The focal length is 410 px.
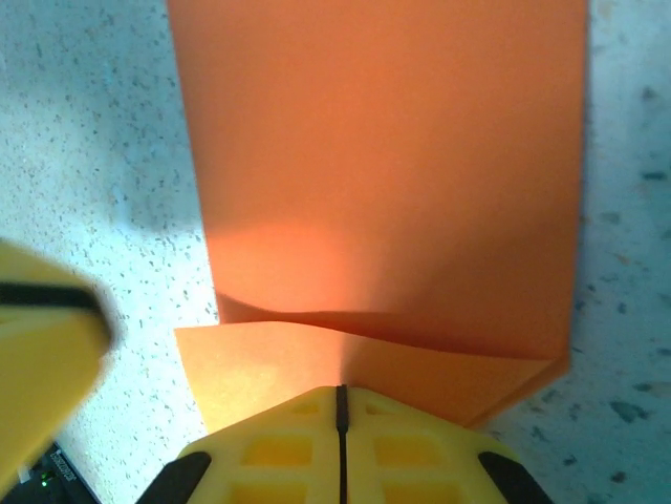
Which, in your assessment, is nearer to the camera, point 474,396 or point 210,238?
point 474,396

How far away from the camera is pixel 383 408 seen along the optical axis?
0.08m

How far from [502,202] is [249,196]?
0.06 metres

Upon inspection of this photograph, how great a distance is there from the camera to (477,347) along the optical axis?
7.3 centimetres

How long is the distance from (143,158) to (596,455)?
0.474ft

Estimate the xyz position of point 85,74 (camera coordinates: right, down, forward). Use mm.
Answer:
(-94, -68, 151)

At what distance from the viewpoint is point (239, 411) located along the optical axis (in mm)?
127

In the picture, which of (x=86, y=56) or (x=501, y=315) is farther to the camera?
(x=86, y=56)

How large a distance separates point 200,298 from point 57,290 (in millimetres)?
52

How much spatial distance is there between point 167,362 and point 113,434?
115 mm

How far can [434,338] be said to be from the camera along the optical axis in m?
0.08

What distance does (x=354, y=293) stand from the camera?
0.292 ft

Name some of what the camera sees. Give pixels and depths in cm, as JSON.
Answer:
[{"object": "paper", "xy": [388, 158], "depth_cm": 7.6}]

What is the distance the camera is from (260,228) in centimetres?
10.5

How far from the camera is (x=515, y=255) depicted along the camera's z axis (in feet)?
0.21

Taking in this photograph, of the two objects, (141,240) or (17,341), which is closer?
(17,341)

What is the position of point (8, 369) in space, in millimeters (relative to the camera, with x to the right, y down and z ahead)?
(-51, 18, 63)

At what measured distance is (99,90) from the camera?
0.15 m
